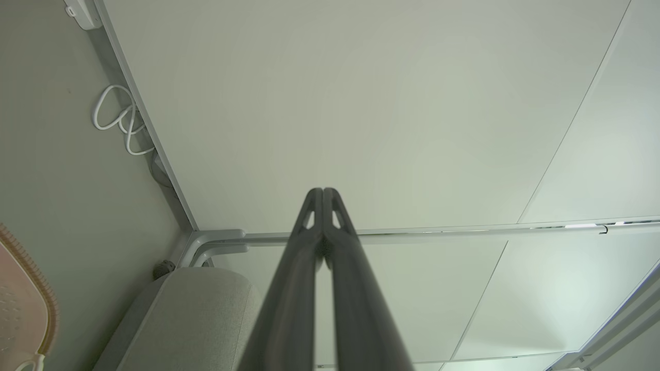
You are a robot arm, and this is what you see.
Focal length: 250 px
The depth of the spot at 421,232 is 93.0 centimetres.
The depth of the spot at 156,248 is 78.5 centimetres.
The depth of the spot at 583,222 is 93.0 centimetres.
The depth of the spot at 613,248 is 97.8 centimetres.
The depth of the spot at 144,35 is 55.5 centimetres.
